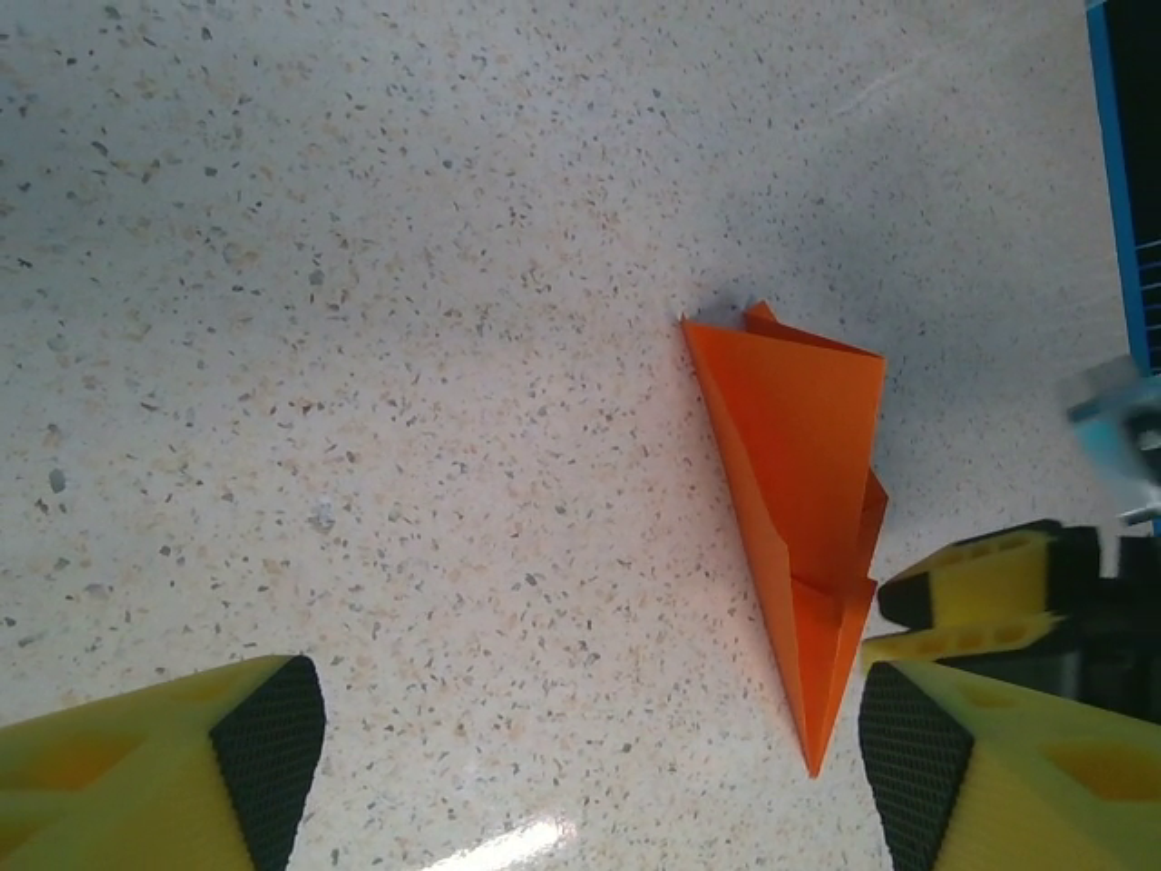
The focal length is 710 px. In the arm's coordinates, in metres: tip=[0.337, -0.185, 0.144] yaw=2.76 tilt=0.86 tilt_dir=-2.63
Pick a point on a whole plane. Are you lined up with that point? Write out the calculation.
Whole plane: pixel (799, 472)
Spot straight below the gripper: (316, 613)
Gap right in the image ≈ 0.167 m
Gap up in the image ≈ 0.048 m
Image right, in the arm's axes = (cos(yaw), sin(yaw)) = (cos(2.76), sin(2.76)) = (-0.928, 0.372)
Image up, in the arm's axes = (-sin(yaw), cos(yaw)) = (-0.372, -0.928)
Move = gap right · image right + gap up · image up = 0.167 · (-0.928, 0.372) + 0.048 · (-0.372, -0.928) = (-0.173, 0.018) m
New position = tip + move = (0.337, -0.185) + (-0.173, 0.018) = (0.164, -0.167) m
Distance to move = √((-0.173)² + 0.018²) = 0.174 m
Lined up (within 0.02 m)? 0.174 ≥ 0.02, so no
